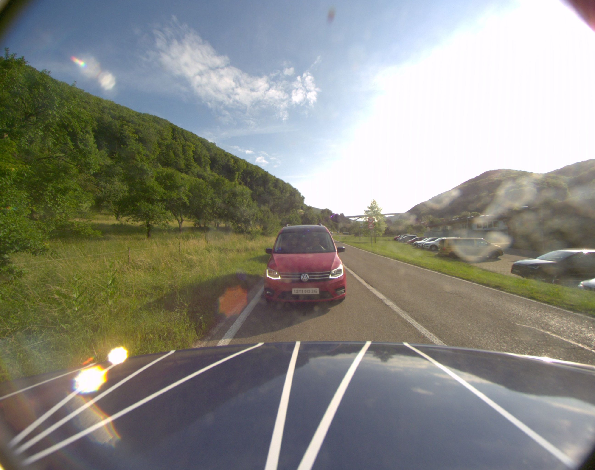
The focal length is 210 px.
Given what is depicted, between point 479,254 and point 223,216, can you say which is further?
point 223,216

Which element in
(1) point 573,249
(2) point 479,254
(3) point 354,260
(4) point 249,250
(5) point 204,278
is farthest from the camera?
(1) point 573,249

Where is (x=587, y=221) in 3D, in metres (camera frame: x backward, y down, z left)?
(-20.70, -1.54, -28.63)

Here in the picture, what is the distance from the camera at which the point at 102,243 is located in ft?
50.8

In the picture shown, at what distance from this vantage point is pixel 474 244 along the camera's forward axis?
63.6 ft

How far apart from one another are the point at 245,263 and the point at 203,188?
18652 mm

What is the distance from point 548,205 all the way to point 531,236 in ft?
13.2

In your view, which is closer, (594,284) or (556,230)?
(594,284)

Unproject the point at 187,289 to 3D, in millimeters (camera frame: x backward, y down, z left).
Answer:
(-5745, 1420, 3055)

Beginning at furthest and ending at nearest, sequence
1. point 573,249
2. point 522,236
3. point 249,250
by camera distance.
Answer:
point 522,236, point 573,249, point 249,250

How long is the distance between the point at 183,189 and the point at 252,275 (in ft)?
61.3

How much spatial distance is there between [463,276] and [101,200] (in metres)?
42.5

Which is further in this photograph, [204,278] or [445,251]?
[445,251]

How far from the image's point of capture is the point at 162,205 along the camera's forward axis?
20.0 m

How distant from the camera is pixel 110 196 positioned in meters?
31.4

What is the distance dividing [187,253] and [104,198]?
97.6 ft

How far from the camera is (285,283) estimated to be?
3.98m

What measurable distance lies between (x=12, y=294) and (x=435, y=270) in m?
12.4

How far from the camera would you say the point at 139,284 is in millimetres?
5721

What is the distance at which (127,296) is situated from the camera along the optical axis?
5.35m

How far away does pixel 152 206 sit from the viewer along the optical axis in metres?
18.6

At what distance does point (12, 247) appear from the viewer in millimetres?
3275

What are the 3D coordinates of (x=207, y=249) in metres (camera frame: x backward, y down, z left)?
(-14.61, 0.82, 6.38)
